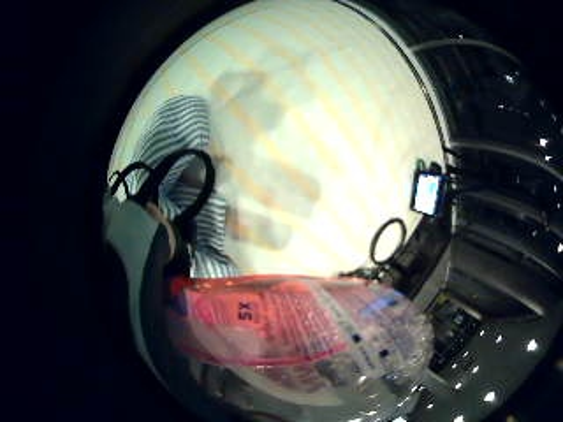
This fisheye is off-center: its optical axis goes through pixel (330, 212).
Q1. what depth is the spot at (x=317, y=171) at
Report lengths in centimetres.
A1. 25.0 cm

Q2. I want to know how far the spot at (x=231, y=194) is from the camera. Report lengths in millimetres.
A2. 196 mm

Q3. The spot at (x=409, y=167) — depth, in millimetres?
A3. 358 mm

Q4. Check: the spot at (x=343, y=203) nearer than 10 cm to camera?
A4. no

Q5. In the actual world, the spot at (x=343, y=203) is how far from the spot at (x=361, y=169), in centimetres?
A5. 8.0 cm

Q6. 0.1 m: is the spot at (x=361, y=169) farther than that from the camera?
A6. yes

